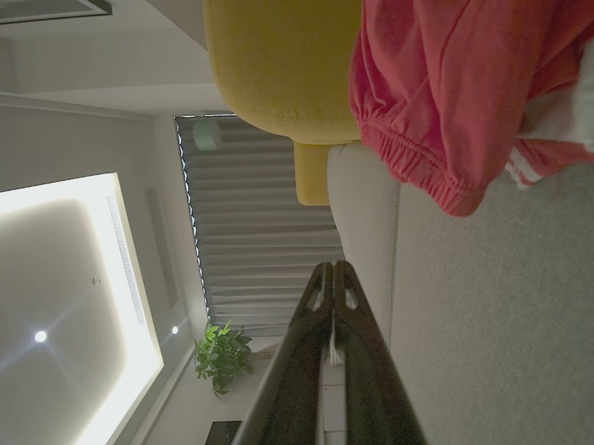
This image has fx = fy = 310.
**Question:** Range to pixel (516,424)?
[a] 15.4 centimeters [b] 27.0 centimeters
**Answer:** [a] 15.4 centimeters

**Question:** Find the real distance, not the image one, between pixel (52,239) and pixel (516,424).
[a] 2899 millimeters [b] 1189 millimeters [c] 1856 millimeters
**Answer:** [a] 2899 millimeters

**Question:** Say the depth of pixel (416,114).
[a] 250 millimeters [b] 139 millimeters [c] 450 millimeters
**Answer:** [b] 139 millimeters

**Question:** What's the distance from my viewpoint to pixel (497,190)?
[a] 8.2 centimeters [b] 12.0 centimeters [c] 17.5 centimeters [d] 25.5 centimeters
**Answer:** [c] 17.5 centimeters

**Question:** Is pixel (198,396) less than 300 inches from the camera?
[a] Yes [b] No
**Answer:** [a] Yes

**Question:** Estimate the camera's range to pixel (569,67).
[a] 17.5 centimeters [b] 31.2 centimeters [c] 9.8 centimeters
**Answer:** [c] 9.8 centimeters

